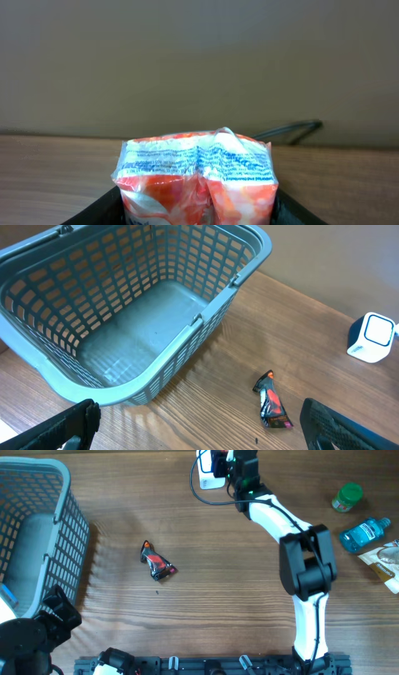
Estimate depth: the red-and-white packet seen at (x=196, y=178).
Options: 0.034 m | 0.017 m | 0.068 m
0.068 m
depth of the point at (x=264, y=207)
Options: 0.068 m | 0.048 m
0.068 m
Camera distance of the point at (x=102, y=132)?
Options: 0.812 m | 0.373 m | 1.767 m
0.373 m
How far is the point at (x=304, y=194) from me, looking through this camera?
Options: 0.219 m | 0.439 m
0.219 m
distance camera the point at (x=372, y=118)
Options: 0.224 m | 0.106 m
0.224 m
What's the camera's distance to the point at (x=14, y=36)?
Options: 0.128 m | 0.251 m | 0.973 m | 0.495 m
0.251 m
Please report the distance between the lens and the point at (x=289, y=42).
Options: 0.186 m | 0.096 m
0.186 m
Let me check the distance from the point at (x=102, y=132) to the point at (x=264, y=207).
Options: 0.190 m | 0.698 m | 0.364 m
0.364 m
